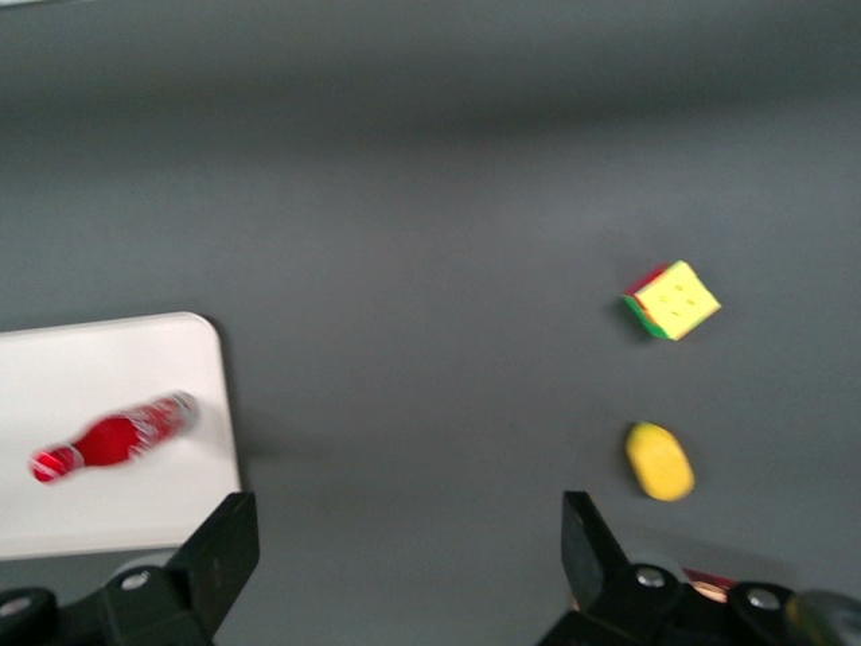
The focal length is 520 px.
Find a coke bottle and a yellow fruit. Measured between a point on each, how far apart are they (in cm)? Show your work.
Coke bottle: at (116, 439), depth ≈ 48.0 cm
Yellow fruit: at (659, 460), depth ≈ 52.2 cm
Offset in the image plane ≈ 52.6 cm
Depth offset = 52.2 - 48.0 = 4.2 cm
Distance = sqrt(offset in the image plane^2 + depth offset^2) = sqrt(52.6^2 + 4.2^2) = 52.8 cm
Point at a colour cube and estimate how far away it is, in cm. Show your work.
Pixel: (670, 299)
Edge pixels: (641, 324), (699, 279)
Size in the image = sqrt((699 - 641)^2 + (324 - 279)^2) = 73 px
Real size ≈ 7.2 cm
Depth = focal length * real size / size in the image = 520 * 7.2 / 73 = 51.3 cm
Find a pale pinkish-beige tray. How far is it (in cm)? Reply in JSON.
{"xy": [121, 370], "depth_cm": 60.3}
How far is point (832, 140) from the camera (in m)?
0.538
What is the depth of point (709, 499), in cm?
56.7
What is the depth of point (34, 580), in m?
0.626
